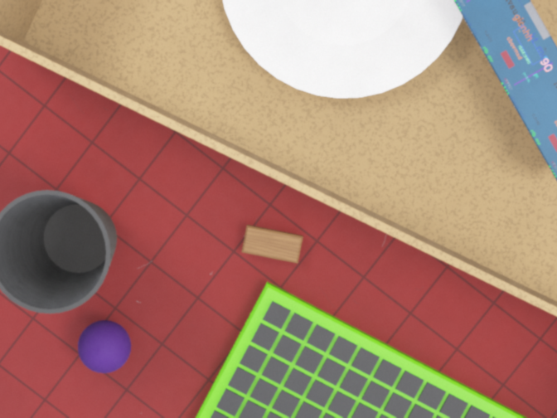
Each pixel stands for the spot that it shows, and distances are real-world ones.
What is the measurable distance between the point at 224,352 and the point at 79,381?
11.5 centimetres

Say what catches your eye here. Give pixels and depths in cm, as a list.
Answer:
- cup [50,250]: 77.4 cm
- ball [104,346]: 74.3 cm
- block [272,244]: 76.3 cm

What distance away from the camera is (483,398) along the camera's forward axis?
2.519 ft

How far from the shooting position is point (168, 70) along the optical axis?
76.4cm

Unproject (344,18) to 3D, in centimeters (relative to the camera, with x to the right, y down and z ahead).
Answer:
(4.9, -14.3, 75.6)

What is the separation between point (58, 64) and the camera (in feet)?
2.133

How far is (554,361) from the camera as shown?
778 millimetres

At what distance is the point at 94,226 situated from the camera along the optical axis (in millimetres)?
772

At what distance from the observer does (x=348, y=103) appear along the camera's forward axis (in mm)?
764

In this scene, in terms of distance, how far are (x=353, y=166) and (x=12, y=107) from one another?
0.867ft

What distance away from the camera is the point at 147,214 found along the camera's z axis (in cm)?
77.5

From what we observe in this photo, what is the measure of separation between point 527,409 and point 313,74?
0.307 m

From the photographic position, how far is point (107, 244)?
2.228 ft

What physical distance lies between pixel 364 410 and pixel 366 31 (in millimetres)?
286

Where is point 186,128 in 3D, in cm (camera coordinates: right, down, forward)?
(-6.0, -5.2, 65.0)
